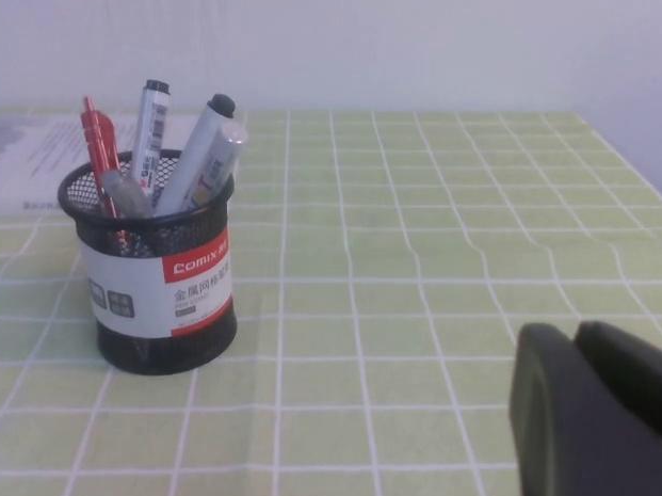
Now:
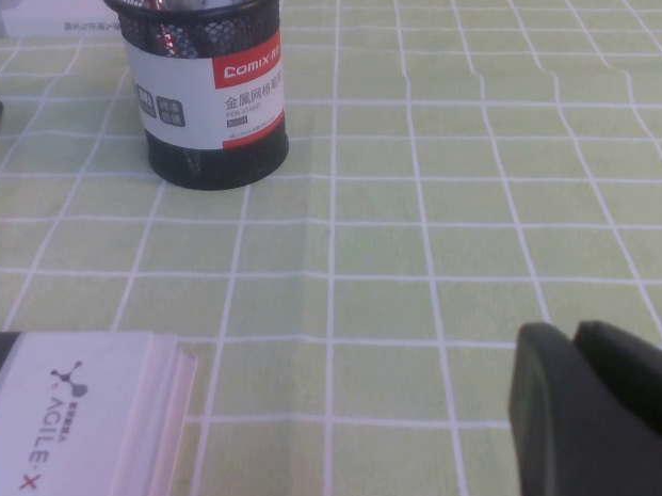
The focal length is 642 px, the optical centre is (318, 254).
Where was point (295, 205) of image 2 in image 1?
[242, 389]
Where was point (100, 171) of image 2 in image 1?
[48, 357]
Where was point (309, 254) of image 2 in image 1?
[255, 443]
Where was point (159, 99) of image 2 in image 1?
[110, 293]
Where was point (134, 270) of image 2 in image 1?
[76, 468]
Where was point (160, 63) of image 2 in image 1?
[113, 262]
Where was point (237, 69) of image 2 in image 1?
[186, 265]
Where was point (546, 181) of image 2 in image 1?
[480, 359]
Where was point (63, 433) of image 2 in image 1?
out of view
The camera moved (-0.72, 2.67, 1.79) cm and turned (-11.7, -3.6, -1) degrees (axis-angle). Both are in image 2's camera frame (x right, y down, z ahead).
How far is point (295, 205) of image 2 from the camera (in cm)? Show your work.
Same point in image 1: (242, 389)
Lens distortion: small
Corrected for the turn = (242, 389) rotated by (11.7, 3.6, 1) degrees = (283, 255)
Disparity in y = 255 − 205 = 50 px
Pixels from centre = 255 − 254 = 1 px
Depth = (focal length × move down − pixels from centre × move ahead) / disparity = (642 × 2.67 − 1 × 1.79) / 50 = (1714.14 − 1.79) / 50 = 1712.35 / 50 = 34.2 cm
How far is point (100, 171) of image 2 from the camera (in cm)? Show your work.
Same point in image 1: (48, 357)
Lens distortion: small
Corrected for the turn = (48, 357) rotated by (11.7, 3.6, 1) degrees = (96, 220)
Disparity in y = 220 − 171 = 49 px
Pixels from centre = 220 − 254 = -34 px
Depth = (focal length × move down − pixels from centre × move ahead) / disparity = (642 × 2.67 − (-34) × 1.79) / 49 = (1714.14 − (-60.86)) / 49 = 1775 / 49 = 36.2 cm
